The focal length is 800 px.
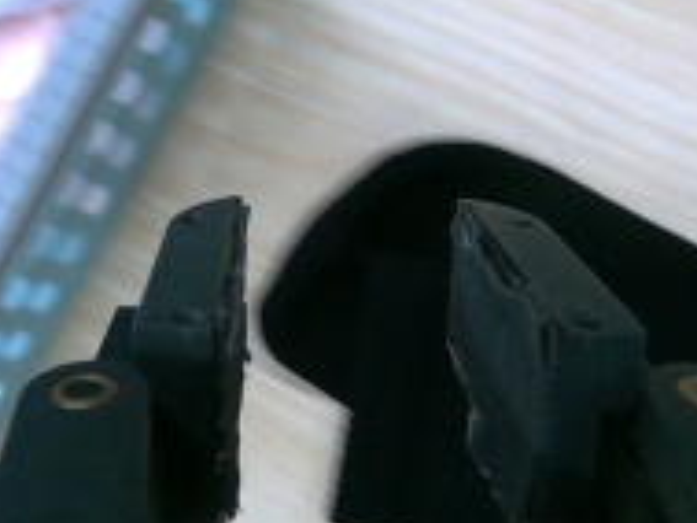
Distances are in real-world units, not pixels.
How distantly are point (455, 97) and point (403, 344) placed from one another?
0.07m

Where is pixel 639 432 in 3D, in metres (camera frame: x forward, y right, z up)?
(0.073, 0.025, -0.015)

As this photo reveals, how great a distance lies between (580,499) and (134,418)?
0.139 ft

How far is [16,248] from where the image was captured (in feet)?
0.52

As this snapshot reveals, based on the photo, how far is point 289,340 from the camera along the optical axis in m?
0.22

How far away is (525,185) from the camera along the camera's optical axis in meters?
0.22

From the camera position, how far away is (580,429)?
0.250 feet

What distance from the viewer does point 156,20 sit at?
0.20 metres

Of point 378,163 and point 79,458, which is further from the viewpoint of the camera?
point 378,163

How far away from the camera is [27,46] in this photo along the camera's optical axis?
0.23 metres

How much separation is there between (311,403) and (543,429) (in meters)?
0.15

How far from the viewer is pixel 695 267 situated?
21.6 centimetres

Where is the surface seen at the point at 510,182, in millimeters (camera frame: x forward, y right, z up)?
(223, 44, 22)

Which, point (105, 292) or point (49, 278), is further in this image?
point (105, 292)

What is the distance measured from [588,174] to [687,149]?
0.03 meters

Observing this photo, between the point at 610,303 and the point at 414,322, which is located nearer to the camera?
the point at 610,303

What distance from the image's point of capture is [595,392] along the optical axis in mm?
75

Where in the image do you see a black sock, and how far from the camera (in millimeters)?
(680, 307), 214 millimeters
